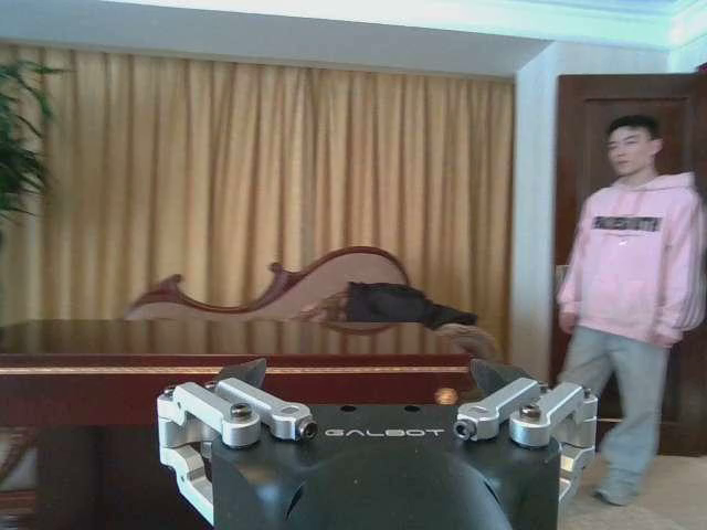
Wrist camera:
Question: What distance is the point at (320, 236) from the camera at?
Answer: About 308.5 cm from the camera.

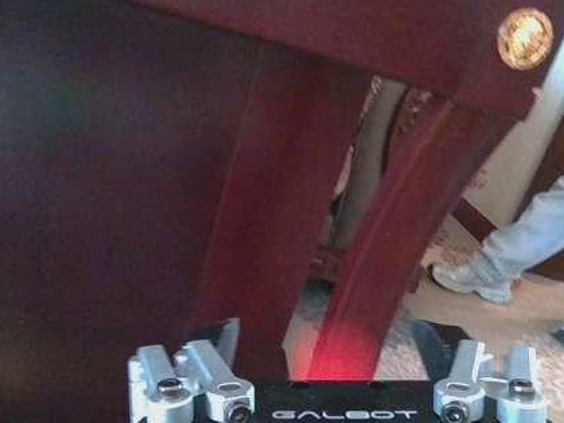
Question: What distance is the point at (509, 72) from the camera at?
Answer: About 39.8 cm from the camera.

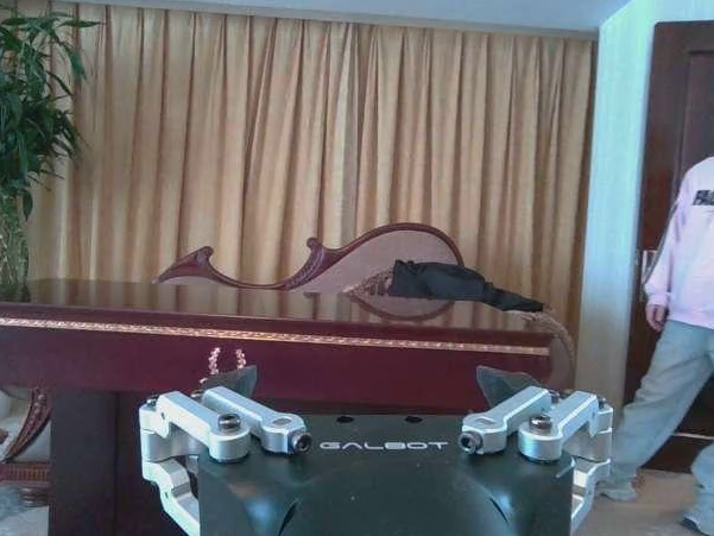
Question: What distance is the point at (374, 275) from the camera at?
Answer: About 221.5 cm from the camera.

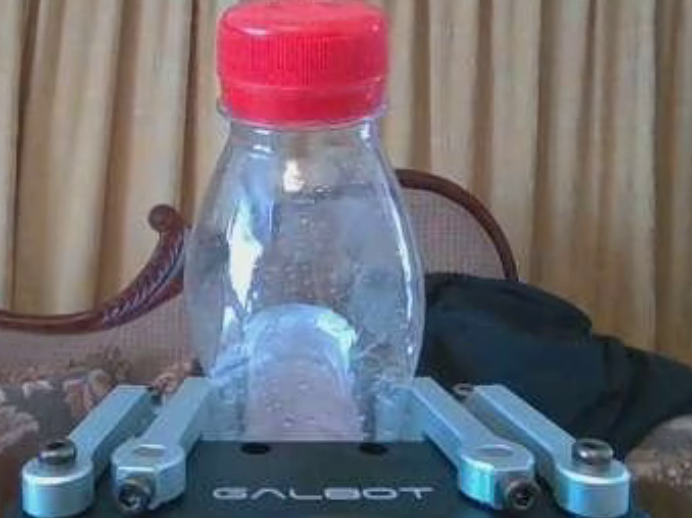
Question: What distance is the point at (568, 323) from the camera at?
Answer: About 129.6 cm from the camera.

